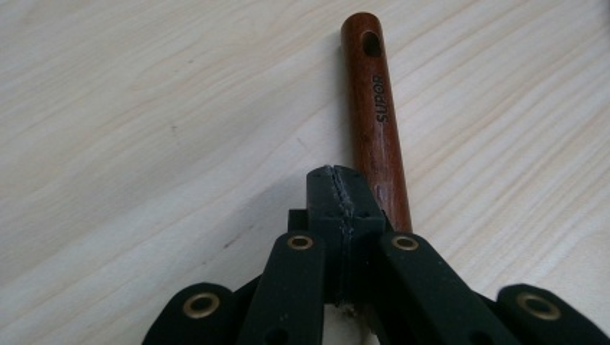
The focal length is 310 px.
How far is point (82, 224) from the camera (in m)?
0.110
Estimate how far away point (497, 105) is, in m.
0.138
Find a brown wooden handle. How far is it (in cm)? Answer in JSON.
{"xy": [377, 158], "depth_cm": 9.7}
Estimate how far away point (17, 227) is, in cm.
10.9
